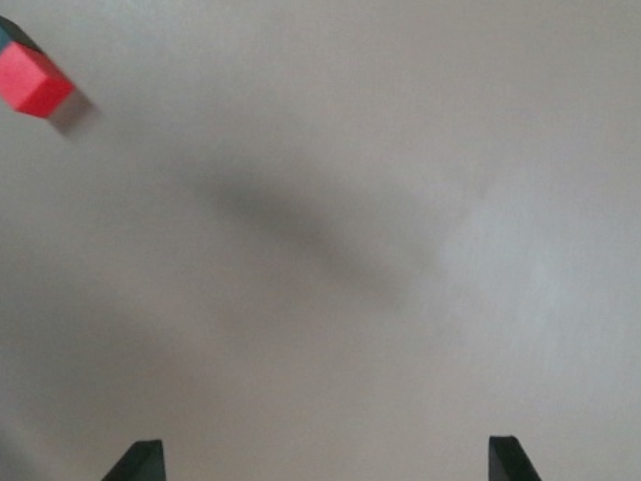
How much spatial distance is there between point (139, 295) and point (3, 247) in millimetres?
116

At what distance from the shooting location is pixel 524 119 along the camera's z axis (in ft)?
1.245

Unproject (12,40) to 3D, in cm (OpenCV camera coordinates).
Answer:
(-21.4, -14.0, 40.0)

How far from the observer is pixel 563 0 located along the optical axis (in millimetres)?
371

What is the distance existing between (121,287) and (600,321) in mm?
358

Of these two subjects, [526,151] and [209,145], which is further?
[209,145]

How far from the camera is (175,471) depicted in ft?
1.418

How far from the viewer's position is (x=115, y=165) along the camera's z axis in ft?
1.408

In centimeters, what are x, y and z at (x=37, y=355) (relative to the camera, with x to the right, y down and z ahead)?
(-22.1, 9.0, 44.6)

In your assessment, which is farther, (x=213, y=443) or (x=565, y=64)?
(x=213, y=443)

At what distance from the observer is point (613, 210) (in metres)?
0.372

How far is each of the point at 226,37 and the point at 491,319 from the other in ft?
0.932

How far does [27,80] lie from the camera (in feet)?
1.308

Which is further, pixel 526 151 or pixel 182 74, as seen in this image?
pixel 182 74

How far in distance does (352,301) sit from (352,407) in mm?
80

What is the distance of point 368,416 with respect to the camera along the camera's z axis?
40.7 cm

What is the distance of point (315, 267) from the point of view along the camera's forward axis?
40.9 cm

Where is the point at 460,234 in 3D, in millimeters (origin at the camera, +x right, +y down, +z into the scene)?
(101, -4, 391)

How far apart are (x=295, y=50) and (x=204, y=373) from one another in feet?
0.825

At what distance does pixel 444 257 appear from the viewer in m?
0.394

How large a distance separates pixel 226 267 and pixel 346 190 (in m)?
0.107
